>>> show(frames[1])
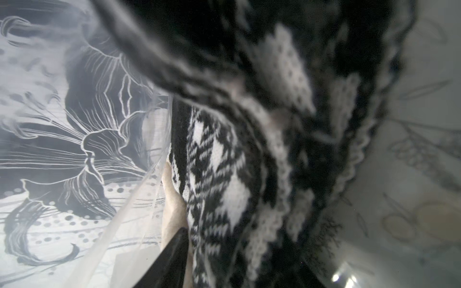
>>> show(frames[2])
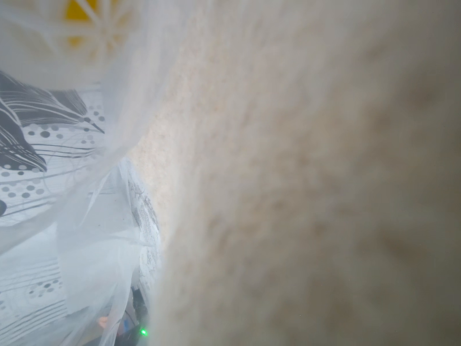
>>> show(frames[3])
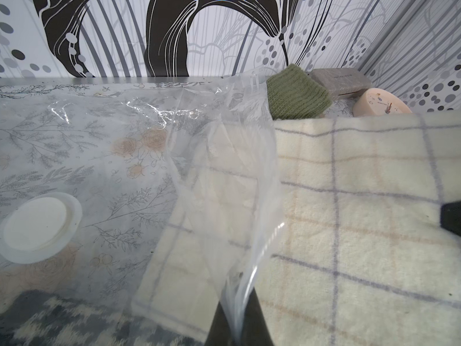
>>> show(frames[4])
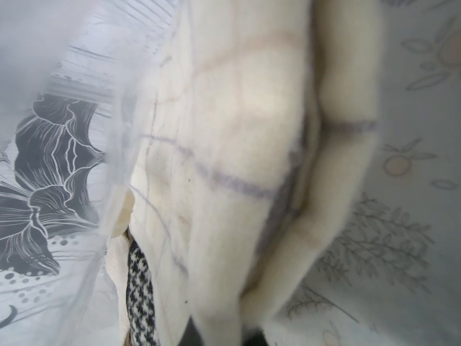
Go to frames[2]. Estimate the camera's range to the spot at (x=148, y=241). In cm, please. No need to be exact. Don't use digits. thirty-six centimetres
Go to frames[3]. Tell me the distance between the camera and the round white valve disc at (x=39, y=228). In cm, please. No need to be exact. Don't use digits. twenty centimetres
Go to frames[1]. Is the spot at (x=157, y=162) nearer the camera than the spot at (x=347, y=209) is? no
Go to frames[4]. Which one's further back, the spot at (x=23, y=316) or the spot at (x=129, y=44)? the spot at (x=23, y=316)
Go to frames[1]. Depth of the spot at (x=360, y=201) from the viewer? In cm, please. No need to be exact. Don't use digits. seven centimetres
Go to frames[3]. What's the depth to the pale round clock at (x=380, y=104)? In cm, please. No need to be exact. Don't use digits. forty-two centimetres
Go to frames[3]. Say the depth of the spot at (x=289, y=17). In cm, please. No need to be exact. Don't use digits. thirty-seven centimetres
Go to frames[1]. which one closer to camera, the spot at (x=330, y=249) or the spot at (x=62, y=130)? the spot at (x=330, y=249)
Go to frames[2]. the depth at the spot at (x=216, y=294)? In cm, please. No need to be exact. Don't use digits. eight centimetres
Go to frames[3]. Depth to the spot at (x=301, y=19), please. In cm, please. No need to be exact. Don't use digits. thirty-seven centimetres
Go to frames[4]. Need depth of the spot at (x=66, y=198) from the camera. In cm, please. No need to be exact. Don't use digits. fifty-six centimetres
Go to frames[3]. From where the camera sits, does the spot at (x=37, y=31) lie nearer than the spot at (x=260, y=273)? no
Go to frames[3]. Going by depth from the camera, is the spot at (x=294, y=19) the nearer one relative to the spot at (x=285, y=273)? no
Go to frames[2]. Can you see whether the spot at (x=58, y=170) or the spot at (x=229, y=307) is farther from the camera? the spot at (x=58, y=170)
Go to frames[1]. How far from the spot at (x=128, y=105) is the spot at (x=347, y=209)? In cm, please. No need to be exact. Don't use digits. forty-nine centimetres
